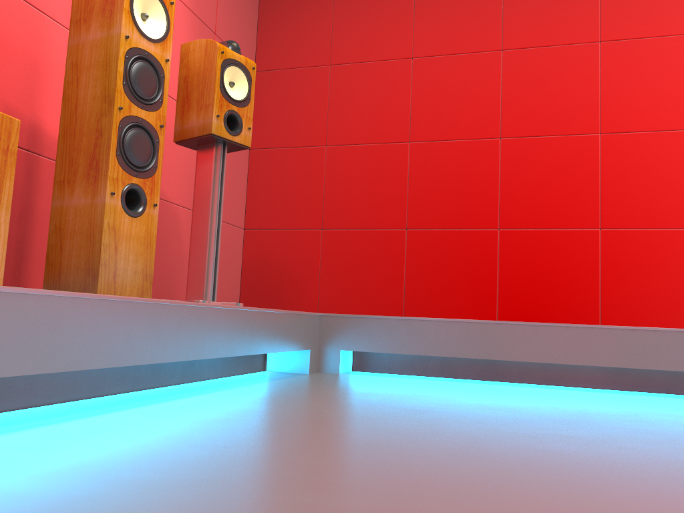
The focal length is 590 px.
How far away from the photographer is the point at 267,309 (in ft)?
6.65

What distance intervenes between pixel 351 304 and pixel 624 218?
149cm

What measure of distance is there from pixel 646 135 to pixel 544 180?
0.54 metres

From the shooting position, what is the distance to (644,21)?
121 inches

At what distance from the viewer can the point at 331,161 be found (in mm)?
3488

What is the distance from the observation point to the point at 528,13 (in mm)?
3254

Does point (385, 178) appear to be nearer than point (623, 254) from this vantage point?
No

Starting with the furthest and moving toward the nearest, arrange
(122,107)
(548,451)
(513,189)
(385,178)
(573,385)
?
(385,178) → (513,189) → (573,385) → (122,107) → (548,451)

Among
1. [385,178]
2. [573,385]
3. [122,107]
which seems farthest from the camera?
[385,178]

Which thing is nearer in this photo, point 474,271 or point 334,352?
point 334,352

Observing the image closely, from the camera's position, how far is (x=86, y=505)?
26.4 inches

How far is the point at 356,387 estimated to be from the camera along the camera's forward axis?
2.01m

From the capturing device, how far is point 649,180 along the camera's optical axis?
2974mm

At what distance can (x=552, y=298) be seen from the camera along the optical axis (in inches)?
120

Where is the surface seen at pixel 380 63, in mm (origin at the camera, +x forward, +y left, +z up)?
(3473, -225, 1134)

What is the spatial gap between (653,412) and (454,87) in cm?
215

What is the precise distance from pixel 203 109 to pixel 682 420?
1.87 meters

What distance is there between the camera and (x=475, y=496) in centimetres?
78

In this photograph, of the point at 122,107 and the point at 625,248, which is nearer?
the point at 122,107

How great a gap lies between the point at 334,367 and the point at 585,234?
150 centimetres

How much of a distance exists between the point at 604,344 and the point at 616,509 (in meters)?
1.60

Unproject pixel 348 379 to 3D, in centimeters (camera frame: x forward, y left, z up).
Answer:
(231, -2, -48)

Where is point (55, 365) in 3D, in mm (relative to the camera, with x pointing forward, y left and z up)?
(1113, 538, -204)
